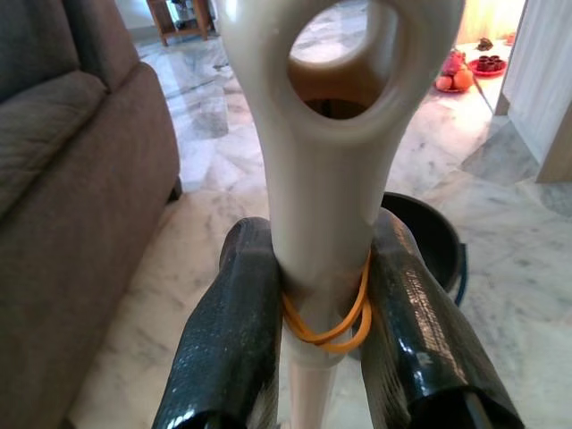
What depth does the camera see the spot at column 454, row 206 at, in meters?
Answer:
1.049
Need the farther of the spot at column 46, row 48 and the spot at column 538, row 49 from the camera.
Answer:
spot at column 538, row 49
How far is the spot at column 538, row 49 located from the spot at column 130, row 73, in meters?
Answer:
1.131
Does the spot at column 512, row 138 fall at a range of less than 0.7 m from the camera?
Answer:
No.
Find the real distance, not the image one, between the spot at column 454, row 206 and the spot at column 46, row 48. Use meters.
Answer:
1.100
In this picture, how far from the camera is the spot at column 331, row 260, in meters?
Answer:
0.070
